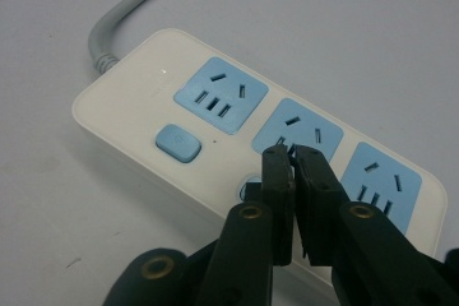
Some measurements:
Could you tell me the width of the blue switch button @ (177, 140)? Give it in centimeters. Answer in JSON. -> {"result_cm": 1.2}
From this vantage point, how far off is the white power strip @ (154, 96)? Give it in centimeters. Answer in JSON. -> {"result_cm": 12.5}
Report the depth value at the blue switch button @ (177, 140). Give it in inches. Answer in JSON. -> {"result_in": 4.6}
